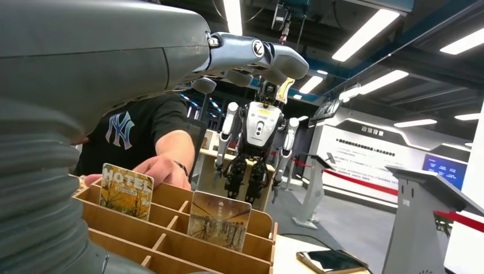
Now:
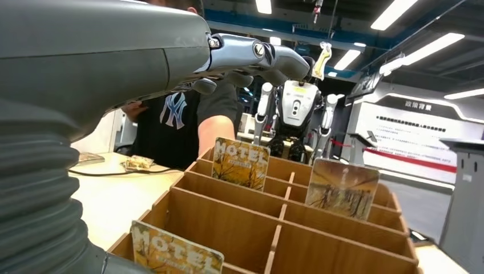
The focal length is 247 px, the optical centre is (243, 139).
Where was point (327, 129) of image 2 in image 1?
[288, 151]
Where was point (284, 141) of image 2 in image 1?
[247, 161]
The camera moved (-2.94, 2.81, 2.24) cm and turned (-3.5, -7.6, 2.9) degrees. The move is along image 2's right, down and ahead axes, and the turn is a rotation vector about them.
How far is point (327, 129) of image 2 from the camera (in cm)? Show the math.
In image 1: (288, 151)
Lens distortion: small
Corrected for the turn = (288, 151) rotated by (3.5, 7.6, -2.9) degrees = (323, 133)
Parallax in x = 323 − 327 = -4 px, too small to triangulate
Depth ≈ 207.0 cm
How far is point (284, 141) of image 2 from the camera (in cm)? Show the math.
In image 1: (247, 161)
Lens distortion: small
Corrected for the turn = (247, 161) rotated by (3.5, 7.6, -2.9) degrees = (281, 145)
Parallax in y = 145 − 141 = 4 px, too small to triangulate
Depth ≈ 224.3 cm
